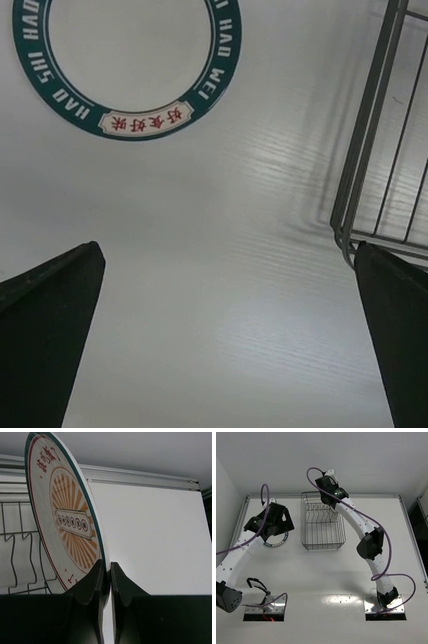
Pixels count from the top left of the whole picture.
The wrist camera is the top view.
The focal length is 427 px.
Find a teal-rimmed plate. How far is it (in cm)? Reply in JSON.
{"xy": [127, 37], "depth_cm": 35.2}
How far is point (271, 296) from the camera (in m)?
0.39
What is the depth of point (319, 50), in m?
0.37
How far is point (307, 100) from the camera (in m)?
0.37
